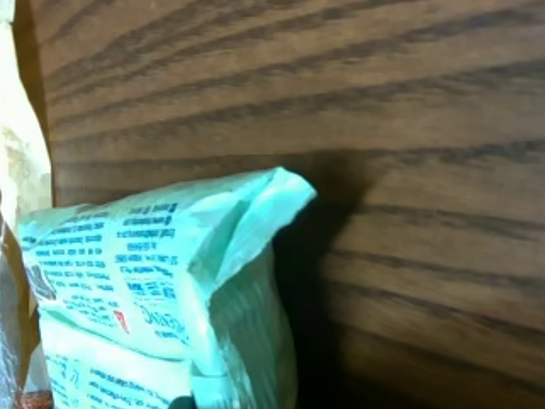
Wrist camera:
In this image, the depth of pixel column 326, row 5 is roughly 0.085 meters.
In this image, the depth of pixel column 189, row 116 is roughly 0.118 meters.
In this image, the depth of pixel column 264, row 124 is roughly 0.101 meters.
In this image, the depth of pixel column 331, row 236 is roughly 0.094 meters.
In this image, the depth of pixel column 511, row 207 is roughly 0.070 meters.
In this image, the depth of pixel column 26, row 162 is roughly 0.180 meters.
